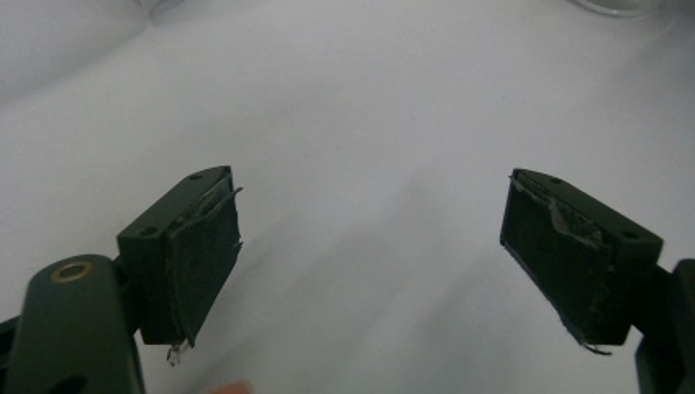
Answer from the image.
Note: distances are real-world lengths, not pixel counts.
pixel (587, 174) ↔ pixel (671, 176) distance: 4.6 cm.
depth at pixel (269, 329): 10.5 cm.
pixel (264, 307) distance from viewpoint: 10.8 cm.
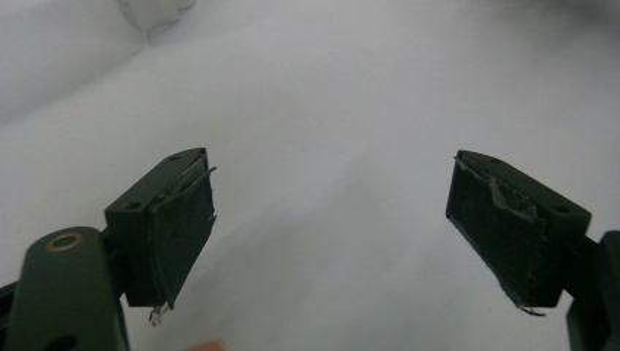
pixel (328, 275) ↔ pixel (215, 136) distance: 8.0 cm.
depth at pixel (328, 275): 12.2 cm.
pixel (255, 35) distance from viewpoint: 18.6 cm.
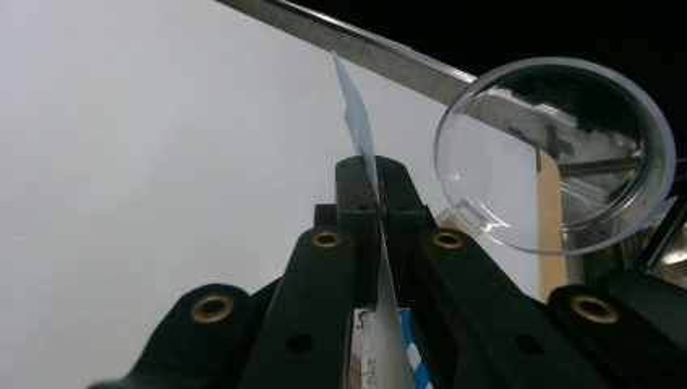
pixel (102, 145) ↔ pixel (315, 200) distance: 15.4 cm.
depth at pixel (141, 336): 19.5 cm.
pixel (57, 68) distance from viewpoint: 26.4 cm.
